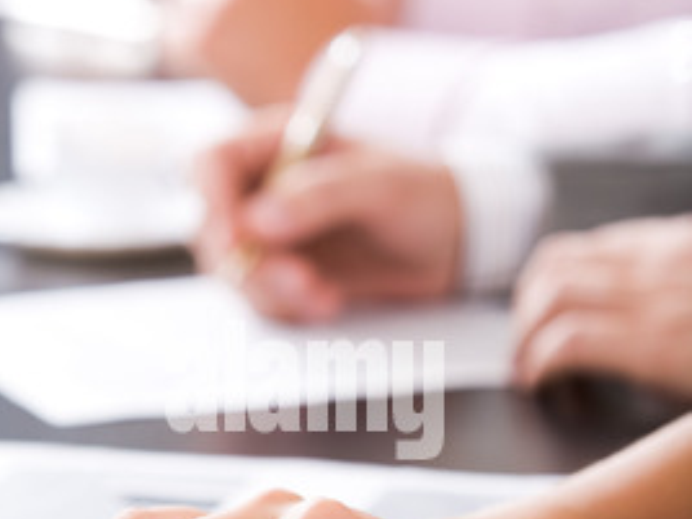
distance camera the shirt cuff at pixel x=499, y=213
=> Approximately 1.55 m
